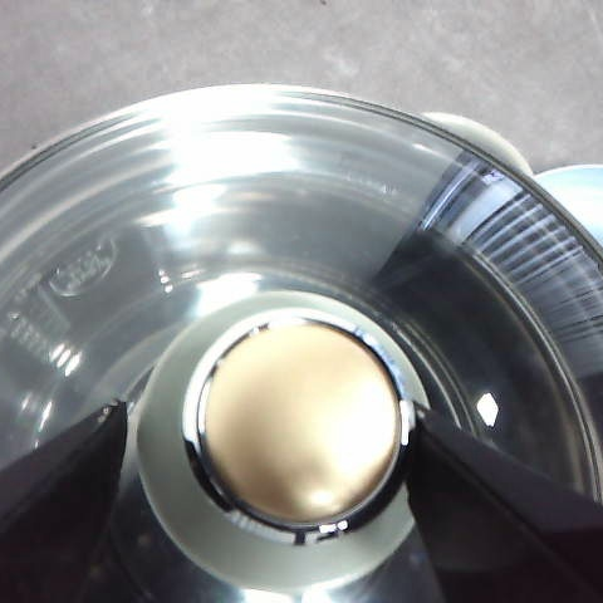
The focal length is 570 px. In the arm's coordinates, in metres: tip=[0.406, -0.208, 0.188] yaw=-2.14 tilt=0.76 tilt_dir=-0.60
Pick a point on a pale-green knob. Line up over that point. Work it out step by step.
Pale-green knob: pixel (293, 427)
Where the gripper would land: (260, 417)
Error right in the image ~ 0.005 m
Error up in the image ~ -0.008 m
Image right, in the arm's axes = (cos(yaw), sin(yaw)) = (cos(-2.14), sin(-2.14)) = (-0.539, -0.842)
Image up, in the arm's axes = (-sin(yaw), cos(yaw)) = (0.842, -0.539)
Move = error right * image right + error up * image up = 0.005 * (-0.539, -0.842) + (-0.008) * (0.842, -0.539) = (-0.009, 0.000) m
Goal = tip + move = (0.406, -0.208) + (-0.009, 0.000) = (0.397, -0.208) m
Length of the move = sqrt((-0.009)**2 + 0.000**2) = 0.009 m
Lined up to begin with (within 0.02 m)? 0.009 < 0.02, so yes
